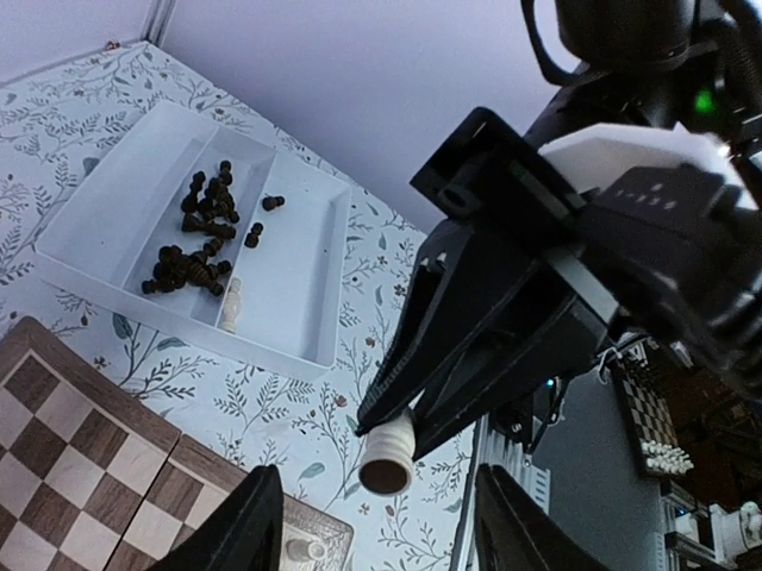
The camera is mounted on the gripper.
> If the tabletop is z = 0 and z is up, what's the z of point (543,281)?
256 millimeters
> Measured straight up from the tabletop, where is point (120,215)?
0 millimeters
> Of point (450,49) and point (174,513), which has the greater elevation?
point (450,49)
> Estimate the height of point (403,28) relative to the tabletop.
213 millimeters
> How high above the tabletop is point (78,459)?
25 millimeters
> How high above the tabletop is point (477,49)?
252 millimeters
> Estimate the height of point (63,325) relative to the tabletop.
0 millimeters
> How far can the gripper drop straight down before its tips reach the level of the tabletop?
214 millimeters
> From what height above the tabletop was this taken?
302 millimeters
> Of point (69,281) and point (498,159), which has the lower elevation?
point (69,281)
